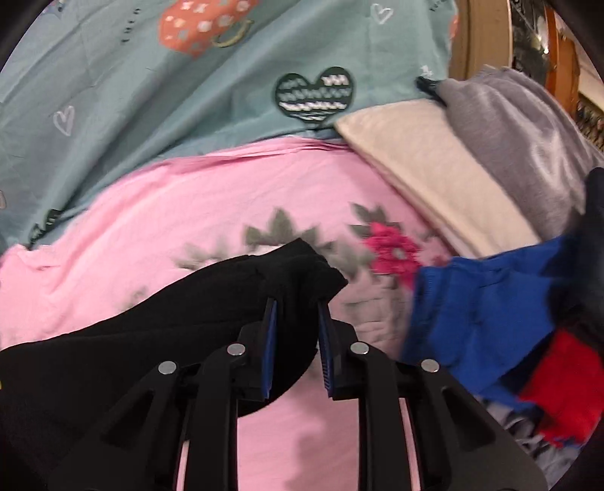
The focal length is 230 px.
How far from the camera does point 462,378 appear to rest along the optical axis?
11.9 centimetres

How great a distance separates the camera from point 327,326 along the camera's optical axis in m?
0.093

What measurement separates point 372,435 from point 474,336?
0.480 ft

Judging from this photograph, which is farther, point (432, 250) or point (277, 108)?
point (277, 108)

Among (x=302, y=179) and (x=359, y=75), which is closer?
(x=302, y=179)

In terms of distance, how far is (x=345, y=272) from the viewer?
0.213 m

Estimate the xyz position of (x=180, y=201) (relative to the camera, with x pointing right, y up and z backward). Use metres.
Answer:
(-0.151, 0.057, -0.263)

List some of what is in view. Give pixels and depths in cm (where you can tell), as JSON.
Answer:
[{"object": "teal heart-print cover", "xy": [227, 94], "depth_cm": 28.2}, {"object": "pant leg", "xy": [298, 272]}, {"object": "pink sheet", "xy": [181, 212], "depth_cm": 25.4}]

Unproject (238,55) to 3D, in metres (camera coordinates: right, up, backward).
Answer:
(-0.089, 0.278, -0.246)

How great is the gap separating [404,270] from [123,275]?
0.300 metres

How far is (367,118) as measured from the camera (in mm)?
282

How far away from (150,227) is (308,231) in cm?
19.0

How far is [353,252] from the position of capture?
226 millimetres

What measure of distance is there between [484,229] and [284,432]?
0.830 feet

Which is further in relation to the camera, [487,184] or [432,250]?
[432,250]

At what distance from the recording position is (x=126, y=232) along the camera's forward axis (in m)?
0.235

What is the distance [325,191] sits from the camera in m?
0.275

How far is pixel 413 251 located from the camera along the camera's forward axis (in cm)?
23.3
